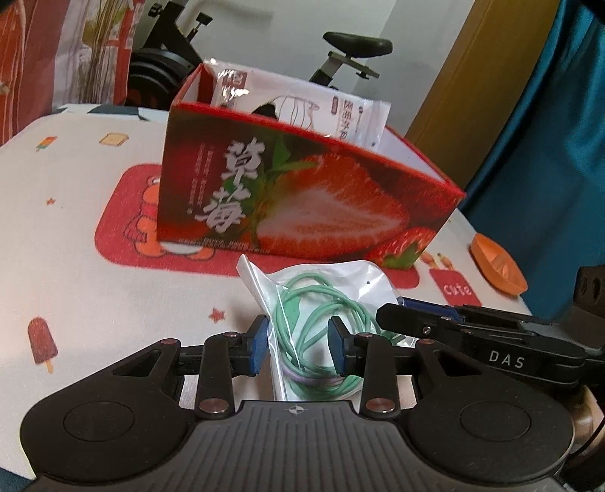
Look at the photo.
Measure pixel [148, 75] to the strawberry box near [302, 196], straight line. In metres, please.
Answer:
0.851 m
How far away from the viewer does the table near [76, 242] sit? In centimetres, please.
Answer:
19.1 cm
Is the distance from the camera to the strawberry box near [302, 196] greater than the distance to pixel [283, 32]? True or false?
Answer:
false
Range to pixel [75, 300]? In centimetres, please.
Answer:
15.9 cm
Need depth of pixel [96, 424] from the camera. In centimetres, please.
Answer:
4.2 cm
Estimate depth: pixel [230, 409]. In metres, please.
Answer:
0.058 m
